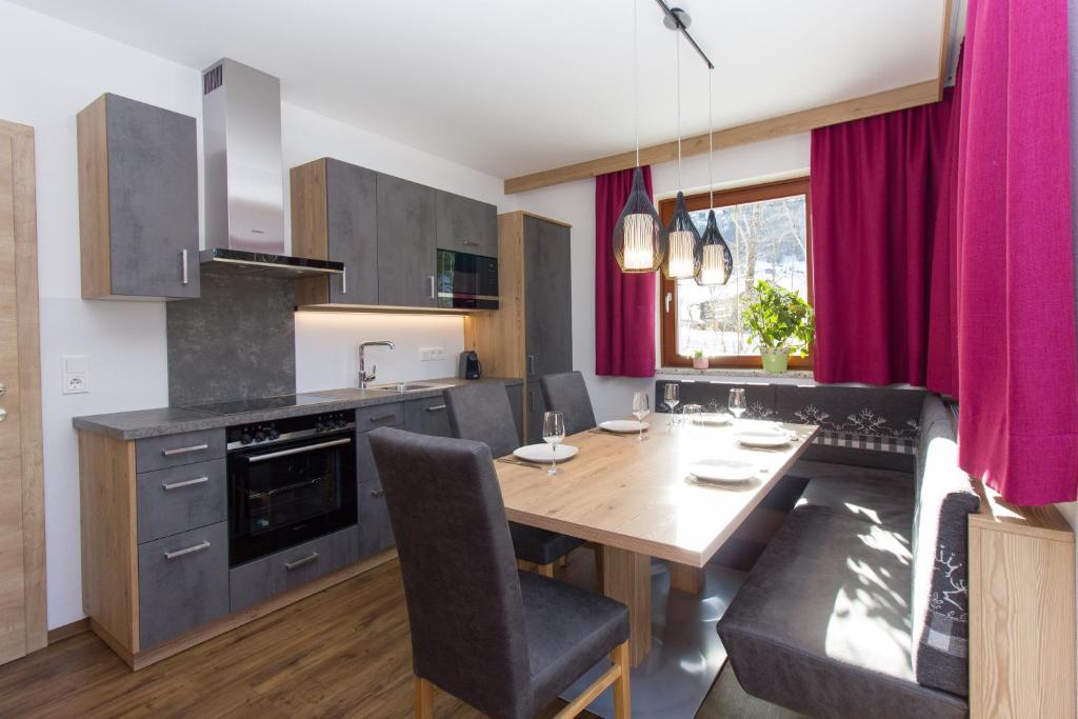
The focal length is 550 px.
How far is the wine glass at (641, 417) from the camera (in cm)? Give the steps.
Edges: (638, 391), (642, 440)
Real size ≈ 21.7 cm
Size in the image = √((642 - 638)² + (440 - 391)²) = 49 px
Distance from the camera = focal length · real size / size in the image = 550 · 21.7 / 49 = 243.6 cm
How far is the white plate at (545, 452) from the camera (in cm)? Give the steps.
Edges: (513, 451), (577, 454)
Real size ≈ 24.0 cm
Size in the image = √((577 - 513)² + (454 - 451)²) = 64 px
Distance from the camera = focal length · real size / size in the image = 550 · 24.0 / 64 = 206.2 cm
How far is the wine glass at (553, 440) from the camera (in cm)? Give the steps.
Edges: (553, 411), (553, 474)
Real size ≈ 20.4 cm
Size in the image = 474 - 411 = 63 px
Distance from the camera = focal length · real size / size in the image = 550 · 20.4 / 63 = 178.1 cm
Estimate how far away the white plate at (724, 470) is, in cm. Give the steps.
Edges: (689, 469), (757, 475)
Real size ≈ 21.9 cm
Size in the image = √((757 - 689)² + (475 - 469)²) = 68 px
Distance from the camera = focal length · real size / size in the image = 550 · 21.9 / 68 = 177.1 cm
